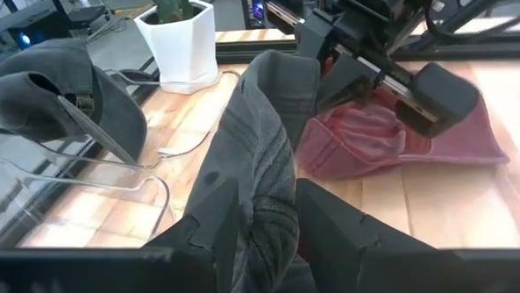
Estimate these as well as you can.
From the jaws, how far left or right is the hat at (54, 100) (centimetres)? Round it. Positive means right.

-21

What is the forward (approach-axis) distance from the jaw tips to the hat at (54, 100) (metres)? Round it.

0.20

